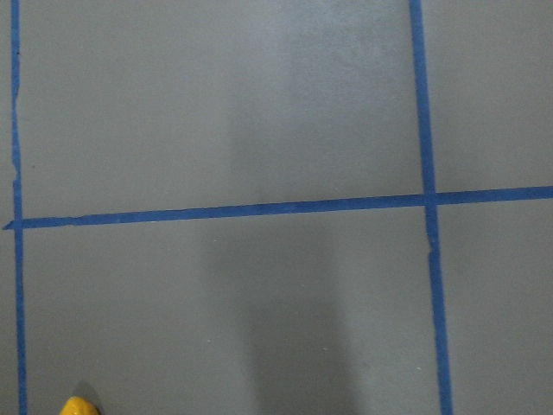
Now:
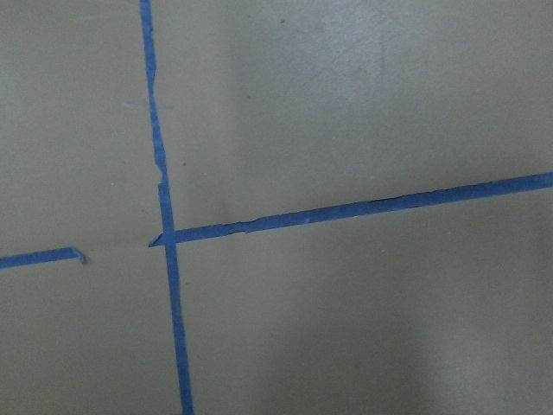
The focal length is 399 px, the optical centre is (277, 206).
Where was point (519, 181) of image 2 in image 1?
[268, 206]
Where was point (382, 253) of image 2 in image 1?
[169, 251]
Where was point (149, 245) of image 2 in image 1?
[3, 228]
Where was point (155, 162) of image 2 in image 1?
[12, 163]
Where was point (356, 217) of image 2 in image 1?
[153, 222]
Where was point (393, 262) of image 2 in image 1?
[176, 258]
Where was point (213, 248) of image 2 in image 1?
[50, 235]
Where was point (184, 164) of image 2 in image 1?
[33, 167]
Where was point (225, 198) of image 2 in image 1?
[62, 197]
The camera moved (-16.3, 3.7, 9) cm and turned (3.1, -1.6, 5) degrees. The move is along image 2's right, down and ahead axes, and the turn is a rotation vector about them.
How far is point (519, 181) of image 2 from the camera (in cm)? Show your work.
In image 1: (268, 206)
Lens distortion: small
Corrected for the turn = (268, 206) rotated by (-3.1, 1.6, -5) degrees = (280, 228)
Shift in x = 280 − 519 = -239 px
Pixels from centre = 280 − 277 = 3 px
Depth = (focal length × move right − pixels from centre × move ahead) / shift = (399 × (-16.3) − 3 × 9) / (-239) = (-6503.7 − 27) / (-239) = -6530.7 / (-239) = 27.3 cm
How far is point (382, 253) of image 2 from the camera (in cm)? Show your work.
In image 1: (169, 251)
Lens distortion: small
Corrected for the turn = (169, 251) rotated by (-3.1, 1.6, -5) degrees = (185, 281)
Shift in x = 185 − 382 = -197 px
Pixels from centre = 185 − 277 = -92 px
Depth = (focal length × move right − pixels from centre × move ahead) / shift = (399 × (-16.3) − (-92) × 9) / (-197) = (-6503.7 − (-828)) / (-197) = -5675.7 / (-197) = 28.8 cm
